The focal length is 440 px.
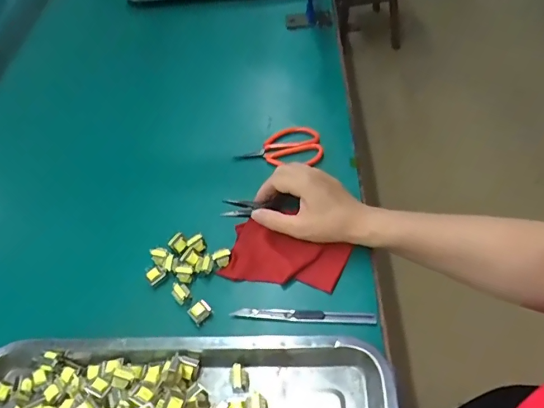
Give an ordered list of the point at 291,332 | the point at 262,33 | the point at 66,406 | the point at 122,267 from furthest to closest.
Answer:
the point at 122,267 → the point at 262,33 → the point at 291,332 → the point at 66,406

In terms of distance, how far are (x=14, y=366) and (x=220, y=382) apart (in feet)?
0.654

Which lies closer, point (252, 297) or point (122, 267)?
point (252, 297)

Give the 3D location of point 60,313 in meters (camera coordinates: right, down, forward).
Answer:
(-0.408, 0.211, 0.853)

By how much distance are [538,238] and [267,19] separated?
572 millimetres

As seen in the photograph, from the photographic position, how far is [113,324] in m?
0.879

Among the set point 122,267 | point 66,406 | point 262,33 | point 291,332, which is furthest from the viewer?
point 122,267

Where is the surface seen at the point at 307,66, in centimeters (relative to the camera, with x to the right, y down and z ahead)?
(5.6, -22.1, 70.9)

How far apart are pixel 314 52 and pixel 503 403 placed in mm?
547

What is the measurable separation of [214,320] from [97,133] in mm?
503

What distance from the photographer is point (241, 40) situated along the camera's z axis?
778 mm

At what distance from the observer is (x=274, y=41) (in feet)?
2.455

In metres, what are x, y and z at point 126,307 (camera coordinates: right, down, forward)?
(-0.288, 0.204, 0.876)

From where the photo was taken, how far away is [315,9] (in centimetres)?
74.6

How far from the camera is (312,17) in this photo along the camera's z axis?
2.450ft

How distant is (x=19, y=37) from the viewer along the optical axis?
79.9cm

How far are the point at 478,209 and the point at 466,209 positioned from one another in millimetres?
95

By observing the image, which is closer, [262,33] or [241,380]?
[241,380]

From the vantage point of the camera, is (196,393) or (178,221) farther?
(178,221)

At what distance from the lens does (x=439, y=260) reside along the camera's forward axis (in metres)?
0.442

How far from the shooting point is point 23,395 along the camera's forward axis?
1.317ft

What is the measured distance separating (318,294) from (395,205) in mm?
1904

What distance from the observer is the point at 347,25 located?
6.193 ft
